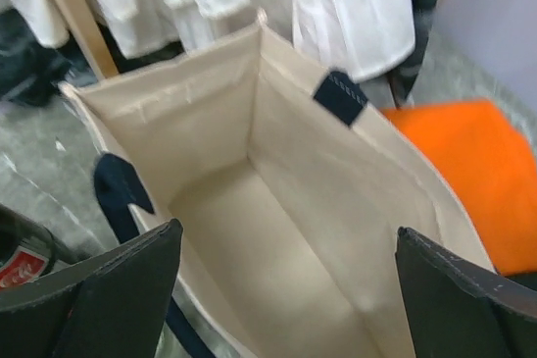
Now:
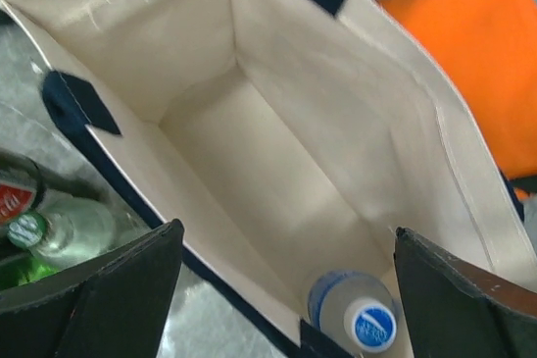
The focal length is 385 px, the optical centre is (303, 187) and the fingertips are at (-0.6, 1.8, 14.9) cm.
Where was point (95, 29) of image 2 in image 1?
[141, 122]
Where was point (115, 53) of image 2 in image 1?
[151, 142]
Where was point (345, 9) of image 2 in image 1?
[359, 121]
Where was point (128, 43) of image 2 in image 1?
[163, 134]
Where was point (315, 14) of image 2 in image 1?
[331, 123]
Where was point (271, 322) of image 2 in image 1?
out of view
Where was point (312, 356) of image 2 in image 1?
out of view
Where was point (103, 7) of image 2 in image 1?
[152, 104]
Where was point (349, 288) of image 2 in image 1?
out of view
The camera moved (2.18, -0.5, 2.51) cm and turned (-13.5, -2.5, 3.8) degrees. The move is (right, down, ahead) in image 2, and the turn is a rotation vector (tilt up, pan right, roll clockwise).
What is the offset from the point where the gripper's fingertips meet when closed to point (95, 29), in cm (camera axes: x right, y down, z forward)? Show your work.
In image 1: (141, 122)
Lens distortion: small
Without the rotation = (141, 122) rotated by (13.5, 2.5, -3.8) degrees = (143, 36)
Parallax in x = 143 - 95 = 48 px
Pixels from centre = 143 - 303 = -160 px
Depth = (focal length · move right - pixels from centre · move ahead) / parallax = (385 · 2.18 - (-160) · 2.51) / 48 = (839.3 - (-401.6)) / 48 = 1240.9 / 48 = 25.9 cm
Right of the camera ≈ -14.2 cm
Down from the camera ≈ -10.7 cm
From the fingertips = (right, down, depth) - fingertips = (-14.2, -10.7, 25.9) - (-0.6, 1.8, 14.9) = (-13.6, -12.5, 11.0) cm
Between the fingers? no
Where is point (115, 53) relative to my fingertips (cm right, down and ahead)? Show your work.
In image 1: (151, 142)
Lens distortion: small
Without the rotation = (151, 142) rotated by (13.5, 2.5, -3.8) degrees = (157, 58)
Parallax in x = 157 - 115 = 42 px
Pixels from centre = 157 - 303 = -146 px
Depth = (focal length · move right - pixels from centre · move ahead) / parallax = (385 · 2.18 - (-146) · 2.51) / 42 = (839.3 - (-366.46)) / 42 = 1205.76 / 42 = 28.7 cm
Right of the camera ≈ -14.2 cm
Down from the camera ≈ -10.1 cm
From the fingertips = (right, down, depth) - fingertips = (-14.2, -10.1, 28.7) - (-0.6, 1.8, 14.9) = (-13.6, -11.9, 13.8) cm
Between the fingers? no
